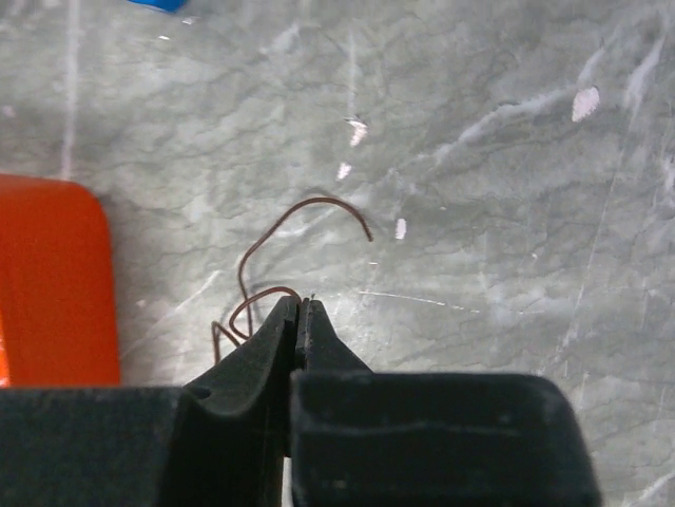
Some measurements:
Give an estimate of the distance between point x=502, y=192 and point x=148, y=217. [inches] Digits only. 5.9
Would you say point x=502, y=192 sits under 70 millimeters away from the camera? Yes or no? No.
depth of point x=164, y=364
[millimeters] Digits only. 224
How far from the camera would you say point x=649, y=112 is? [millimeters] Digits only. 153
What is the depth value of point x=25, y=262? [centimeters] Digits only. 16.8
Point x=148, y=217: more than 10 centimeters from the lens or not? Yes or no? Yes.
